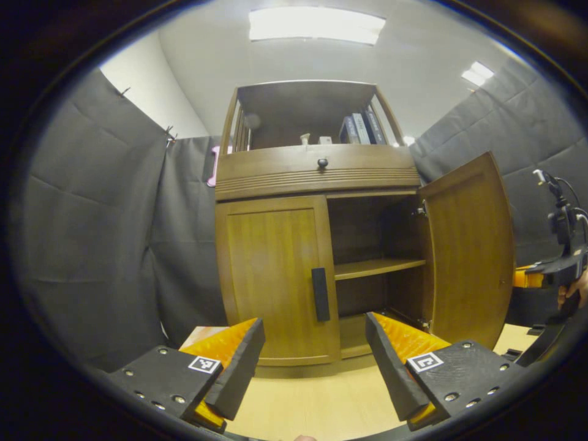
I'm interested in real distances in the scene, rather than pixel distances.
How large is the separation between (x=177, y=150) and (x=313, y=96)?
41.87 inches

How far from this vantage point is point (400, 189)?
51.7 cm

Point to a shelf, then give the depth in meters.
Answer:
(377, 267), 0.518 meters

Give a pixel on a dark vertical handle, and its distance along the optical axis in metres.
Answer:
[321,293], 0.426 metres

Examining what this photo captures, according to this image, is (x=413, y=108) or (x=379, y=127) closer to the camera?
(x=379, y=127)

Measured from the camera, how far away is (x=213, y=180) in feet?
3.938

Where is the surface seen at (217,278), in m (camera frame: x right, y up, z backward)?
(-0.453, -0.380, -1.044)

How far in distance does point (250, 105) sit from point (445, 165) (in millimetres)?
938

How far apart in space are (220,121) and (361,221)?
2.371 m

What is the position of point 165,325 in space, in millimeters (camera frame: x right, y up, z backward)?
(-804, -709, -833)

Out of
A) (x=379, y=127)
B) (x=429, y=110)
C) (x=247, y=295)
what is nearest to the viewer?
(x=247, y=295)

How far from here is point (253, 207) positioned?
495 mm

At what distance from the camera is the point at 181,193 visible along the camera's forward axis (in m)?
1.109

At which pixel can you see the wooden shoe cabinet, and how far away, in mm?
(313,171), 524 mm

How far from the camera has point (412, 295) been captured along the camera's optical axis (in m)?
0.570

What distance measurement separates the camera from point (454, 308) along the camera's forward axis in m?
0.334

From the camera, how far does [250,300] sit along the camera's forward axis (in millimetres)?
436

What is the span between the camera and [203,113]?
77.46 inches

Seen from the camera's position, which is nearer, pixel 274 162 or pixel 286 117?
pixel 274 162

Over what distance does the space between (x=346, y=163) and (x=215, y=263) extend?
94.1cm
